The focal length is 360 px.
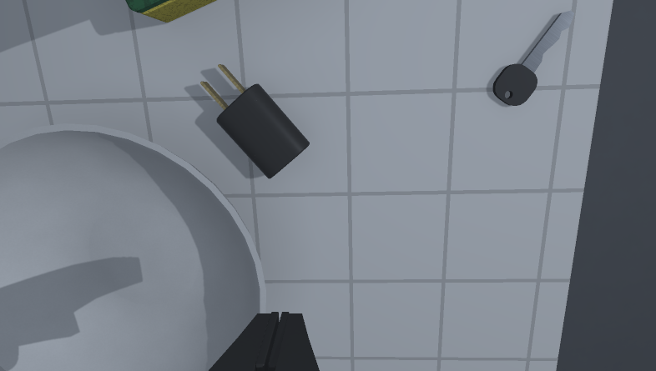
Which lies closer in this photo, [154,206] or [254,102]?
[254,102]

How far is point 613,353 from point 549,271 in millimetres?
1256

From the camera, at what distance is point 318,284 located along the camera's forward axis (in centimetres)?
22.3

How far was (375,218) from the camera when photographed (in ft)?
0.688

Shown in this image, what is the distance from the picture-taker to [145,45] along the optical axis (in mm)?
191

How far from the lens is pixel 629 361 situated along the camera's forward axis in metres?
1.115

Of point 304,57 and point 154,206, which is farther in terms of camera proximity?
point 154,206

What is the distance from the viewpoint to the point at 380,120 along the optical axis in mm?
195

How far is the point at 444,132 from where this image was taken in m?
0.195

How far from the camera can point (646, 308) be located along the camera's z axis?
1.066 m

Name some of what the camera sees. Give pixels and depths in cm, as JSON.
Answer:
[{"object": "bowl", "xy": [106, 260], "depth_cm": 22.1}, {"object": "plug", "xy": [259, 127], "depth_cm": 18.0}, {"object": "key", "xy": [524, 72], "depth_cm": 18.2}]

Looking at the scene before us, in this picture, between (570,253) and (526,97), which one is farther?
(570,253)

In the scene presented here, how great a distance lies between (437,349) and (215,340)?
5.41 inches

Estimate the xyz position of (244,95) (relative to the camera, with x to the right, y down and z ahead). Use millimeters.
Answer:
(-40, -44, 177)

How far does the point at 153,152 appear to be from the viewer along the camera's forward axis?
0.174 metres

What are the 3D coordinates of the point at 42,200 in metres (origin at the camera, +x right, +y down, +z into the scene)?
(-0.158, 0.008, 0.201)

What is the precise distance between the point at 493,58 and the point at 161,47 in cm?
17.2

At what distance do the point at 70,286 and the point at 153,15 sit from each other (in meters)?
0.169
